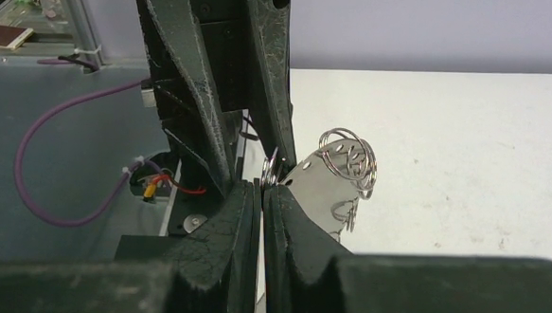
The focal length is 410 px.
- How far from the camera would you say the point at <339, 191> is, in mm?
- about 166 millimeters
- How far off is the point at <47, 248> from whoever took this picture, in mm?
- about 477 millimeters
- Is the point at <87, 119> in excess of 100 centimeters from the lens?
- no
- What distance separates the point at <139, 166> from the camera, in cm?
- about 56.5 centimeters
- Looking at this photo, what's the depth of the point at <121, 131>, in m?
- about 0.622 meters
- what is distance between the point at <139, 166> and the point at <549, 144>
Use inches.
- about 23.4 inches
